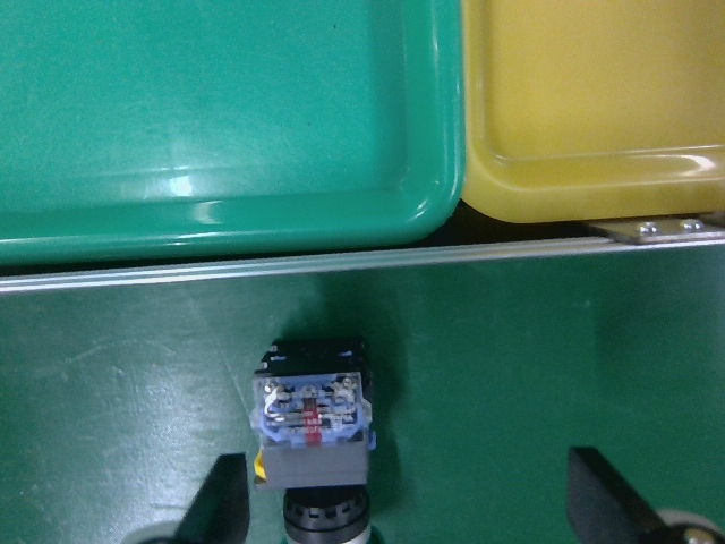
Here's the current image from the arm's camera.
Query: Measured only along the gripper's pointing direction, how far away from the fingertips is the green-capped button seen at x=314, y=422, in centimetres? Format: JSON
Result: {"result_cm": 3.1}
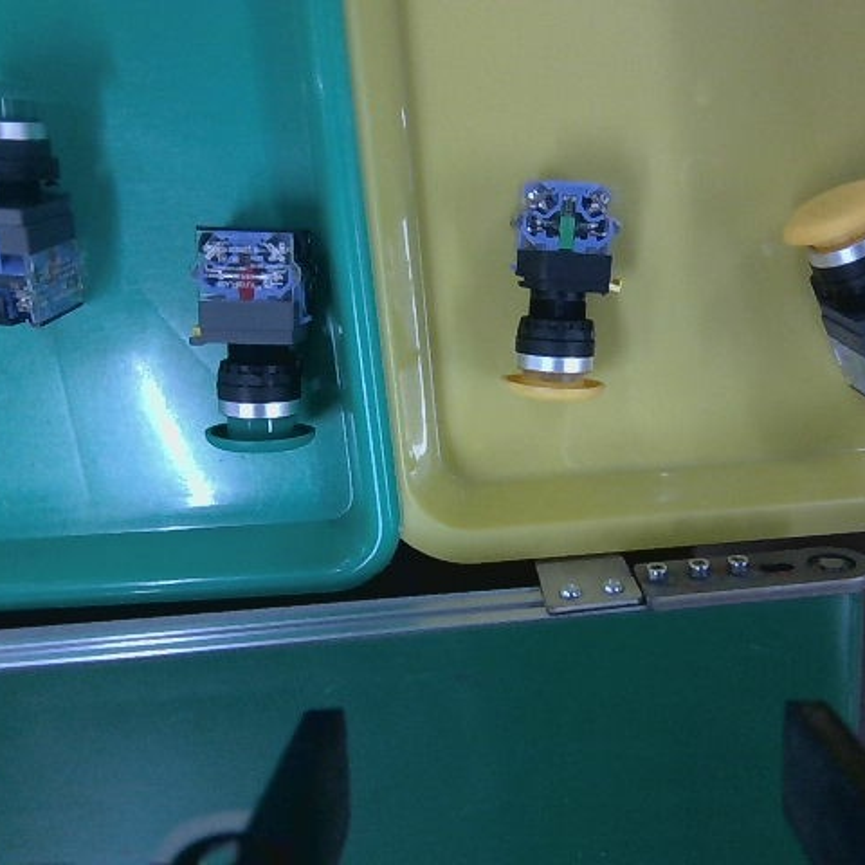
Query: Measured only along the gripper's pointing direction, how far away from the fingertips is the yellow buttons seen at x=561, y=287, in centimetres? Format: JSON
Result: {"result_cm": 13.7}
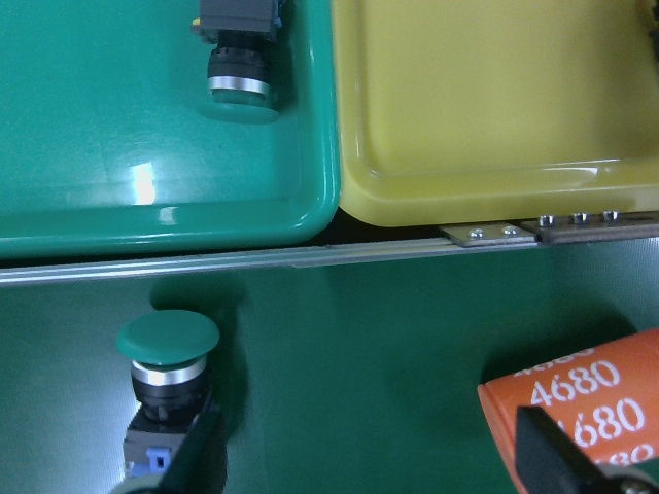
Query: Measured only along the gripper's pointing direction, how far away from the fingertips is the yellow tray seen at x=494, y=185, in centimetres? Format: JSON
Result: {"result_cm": 9.4}
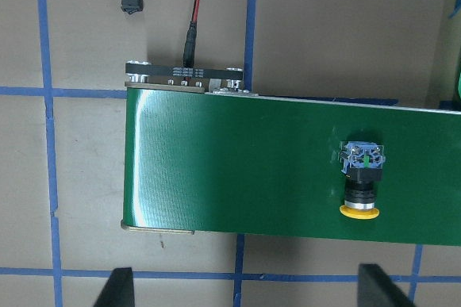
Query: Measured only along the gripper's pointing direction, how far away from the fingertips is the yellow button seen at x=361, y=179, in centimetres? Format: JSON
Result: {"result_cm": 21.9}
